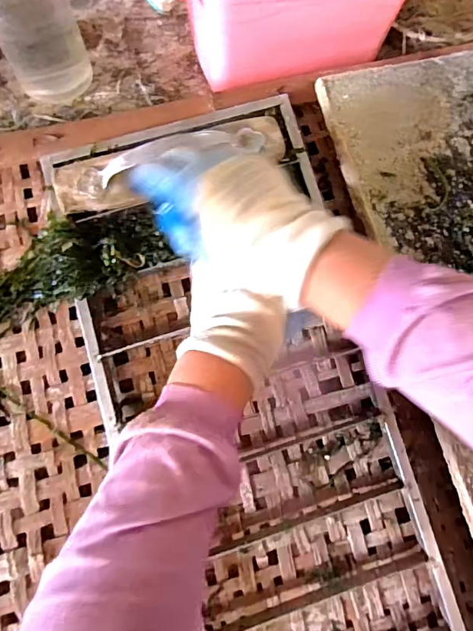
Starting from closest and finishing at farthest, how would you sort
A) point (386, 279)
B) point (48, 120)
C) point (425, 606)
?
point (386, 279), point (425, 606), point (48, 120)

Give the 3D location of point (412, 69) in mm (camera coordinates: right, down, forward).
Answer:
(184, -257, 440)

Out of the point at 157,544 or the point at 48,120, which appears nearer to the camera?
the point at 157,544

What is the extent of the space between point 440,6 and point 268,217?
1.892 ft

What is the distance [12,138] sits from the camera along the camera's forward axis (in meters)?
0.451

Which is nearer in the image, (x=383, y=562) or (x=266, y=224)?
(x=266, y=224)

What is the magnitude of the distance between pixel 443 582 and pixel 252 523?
0.168 m

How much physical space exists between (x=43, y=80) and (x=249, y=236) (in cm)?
40.1

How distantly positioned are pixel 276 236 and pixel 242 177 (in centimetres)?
5.1

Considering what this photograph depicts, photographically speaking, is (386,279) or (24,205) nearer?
(386,279)

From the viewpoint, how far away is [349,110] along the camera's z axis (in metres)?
0.427

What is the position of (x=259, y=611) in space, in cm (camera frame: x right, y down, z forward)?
(2.2, 26.0, 42.7)

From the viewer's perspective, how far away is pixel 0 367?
0.436 meters

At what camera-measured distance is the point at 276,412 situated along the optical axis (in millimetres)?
436

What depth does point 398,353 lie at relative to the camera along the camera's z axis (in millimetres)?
267

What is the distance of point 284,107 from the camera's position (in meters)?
0.431

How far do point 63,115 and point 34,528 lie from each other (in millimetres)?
436

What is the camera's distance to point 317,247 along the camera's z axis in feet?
0.932

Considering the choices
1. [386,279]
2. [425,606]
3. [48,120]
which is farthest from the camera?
[48,120]

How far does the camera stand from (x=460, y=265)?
41.6 centimetres

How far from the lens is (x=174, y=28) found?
0.605m

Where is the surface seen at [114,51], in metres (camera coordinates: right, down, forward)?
(-0.161, -0.353, 0.582)

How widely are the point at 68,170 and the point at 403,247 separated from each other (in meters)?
0.319
